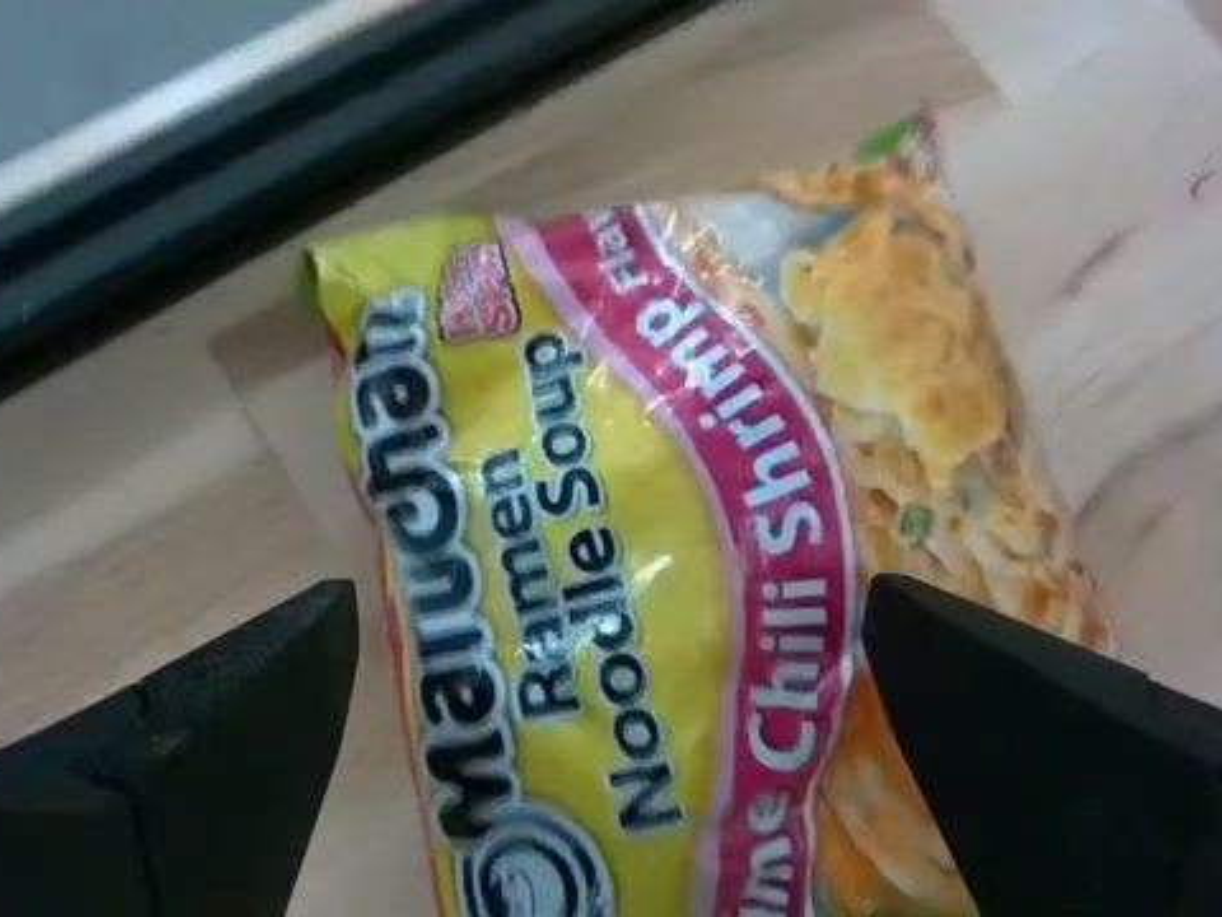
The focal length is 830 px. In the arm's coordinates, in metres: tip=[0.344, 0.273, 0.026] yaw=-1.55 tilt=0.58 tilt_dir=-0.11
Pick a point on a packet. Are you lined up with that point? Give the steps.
Packet: at (681, 406)
Spot straight below the gripper: (615, 610)
Offset right in the picture ≈ 0.009 m
Offset up in the picture ≈ 0.028 m
Picture right, in the arm's axes = (cos(yaw), sin(yaw)) = (cos(-1.55), sin(-1.55)) = (0.021, -1.000)
Picture up, in the arm's axes = (-sin(yaw), cos(yaw)) = (1.000, 0.021)
Move = offset right · picture right + offset up · picture up = 0.009 · (0.021, -1.000) + 0.028 · (1.000, 0.021) = (0.028, -0.008) m
New position = tip + move = (0.344, 0.273) + (0.028, -0.008) = (0.372, 0.265) m
Length of the move = √(0.028² + (-0.008)²) = 0.029 m
Lined up (within 0.02 m)? 0.029 ≥ 0.02, so no
